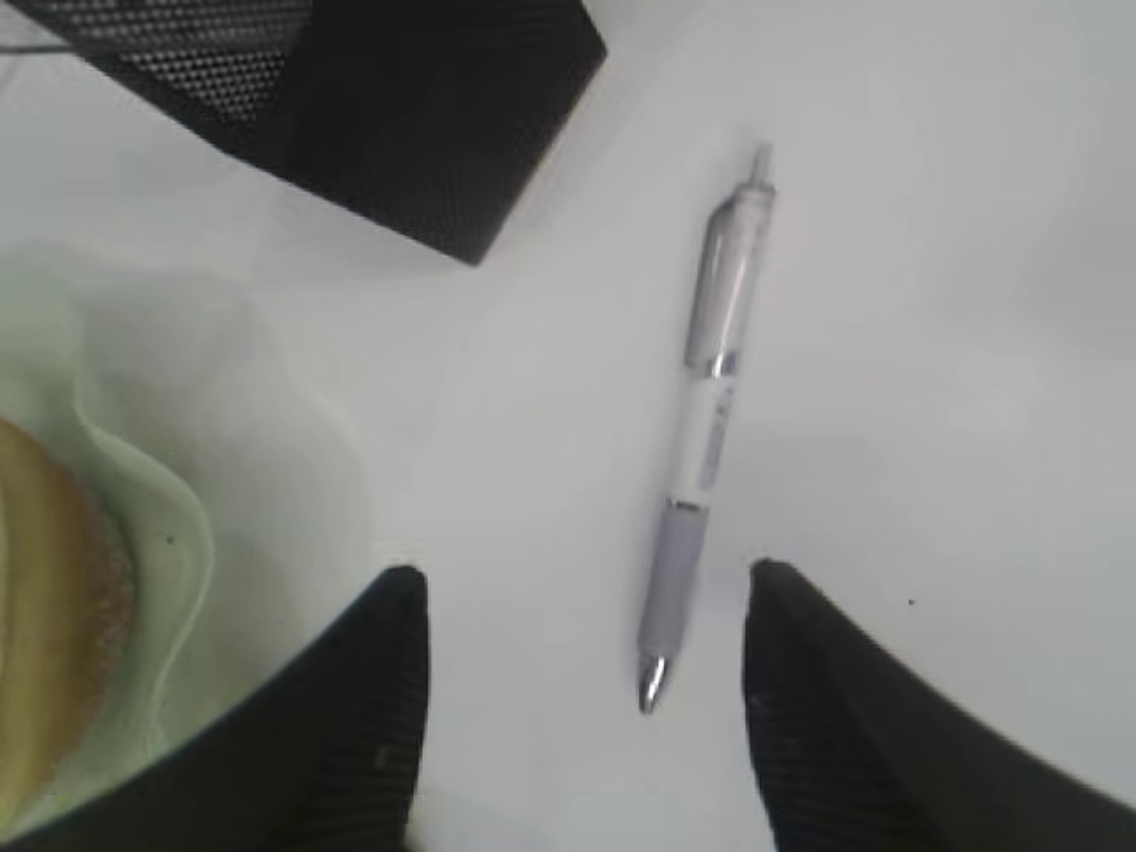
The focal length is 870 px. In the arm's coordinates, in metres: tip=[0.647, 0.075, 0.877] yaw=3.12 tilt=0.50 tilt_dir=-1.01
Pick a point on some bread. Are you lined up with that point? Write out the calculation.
Bread: pixel (54, 638)
Where the gripper would land: (700, 542)
Offset right in the image ≈ -0.162 m
Offset up in the image ≈ -0.029 m
Image right, in the arm's axes = (cos(yaw), sin(yaw)) = (cos(3.12), sin(3.12)) = (-1.000, 0.022)
Image up, in the arm's axes = (-sin(yaw), cos(yaw)) = (-0.022, -1.000)
Move = offset right × image right + offset up × image up = -0.162 × (-1.000, 0.022) + (-0.029) × (-0.022, -1.000) = (0.163, 0.025) m
Target = tip + move = (0.647, 0.075) + (0.163, 0.025) = (0.810, 0.100) m
Distance to move = √(0.163² + 0.025²) = 0.165 m
Lined up (within 0.02 m)? 0.165 ≥ 0.02, so no
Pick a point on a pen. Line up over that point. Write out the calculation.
Pen: pixel (702, 426)
Where the gripper would land: (700, 542)
Offset right in the image ≈ 0.001 m
Offset up in the image ≈ 0.029 m
Image right, in the arm's axes = (cos(yaw), sin(yaw)) = (cos(3.12), sin(3.12)) = (-1.000, 0.022)
Image up, in the arm's axes = (-sin(yaw), cos(yaw)) = (-0.022, -1.000)
Move = offset right × image right + offset up × image up = 0.001 × (-1.000, 0.022) + 0.029 × (-0.022, -1.000) = (-0.002, -0.029) m
Target = tip + move = (0.647, 0.075) + (-0.002, -0.029) = (0.645, 0.046) m
Distance to move = √((-0.002)² + (-0.029)²) = 0.029 m
Lined up already (within 0.02 m)? 0.029 ≥ 0.02, so no
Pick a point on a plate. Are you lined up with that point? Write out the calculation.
Plate: pixel (267, 481)
Where the gripper would land: (700, 542)
Offset right in the image ≈ -0.132 m
Offset up in the image ≈ 0.011 m
Image right, in the arm's axes = (cos(yaw), sin(yaw)) = (cos(3.12), sin(3.12)) = (-1.000, 0.022)
Image up, in the arm's axes = (-sin(yaw), cos(yaw)) = (-0.022, -1.000)
Move = offset right × image right + offset up × image up = -0.132 × (-1.000, 0.022) + 0.011 × (-0.022, -1.000) = (0.132, -0.014) m
Target = tip + move = (0.647, 0.075) + (0.132, -0.014) = (0.779, 0.061) m
Distance to move = √(0.132² + (-0.014)²) = 0.133 m
Lined up (within 0.02 m)? 0.133 ≥ 0.02, so no
